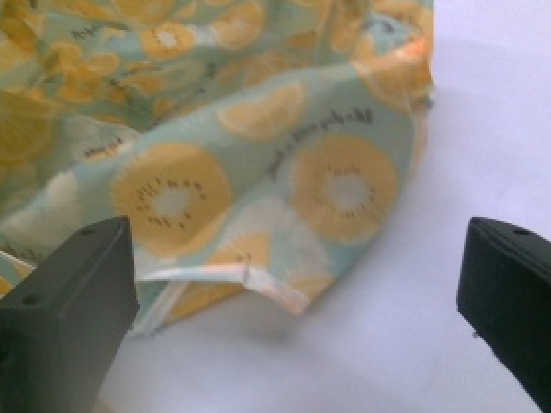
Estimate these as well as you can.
1. what is distance of the spot at <544, 257> to the camera
Roughly 0.080m from the viewpoint.
2. What is the true 3D distance from the spot at <374, 301> to the spot at <105, 255>?
Approximately 0.140m.
3. How far does the camera sit from the spot at <105, 255>?
It's about 0.081m away.
4. please estimate depth for the spot at <194, 170>
That's 0.171m.
5. How far away does the spot at <176, 301> sit from the point where this was shot?
It's about 0.189m away.
6. Tell me the distance between the spot at <176, 301> and the spot at <366, 394>.
They're about 0.088m apart.
7. is the spot at <374, 301> more distant from the lens than the spot at <366, 394>
Yep
